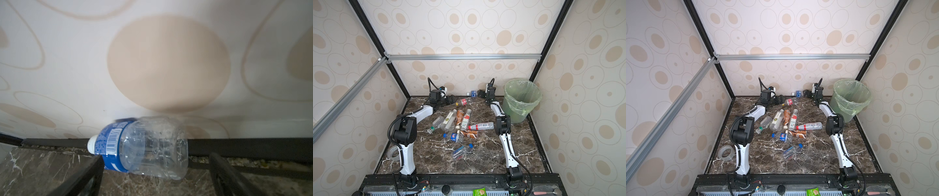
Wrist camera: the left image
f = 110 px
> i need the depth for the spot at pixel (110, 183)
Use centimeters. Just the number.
17.4
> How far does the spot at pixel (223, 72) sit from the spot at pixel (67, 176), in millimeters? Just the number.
325
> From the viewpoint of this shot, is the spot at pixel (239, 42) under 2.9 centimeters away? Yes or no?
No
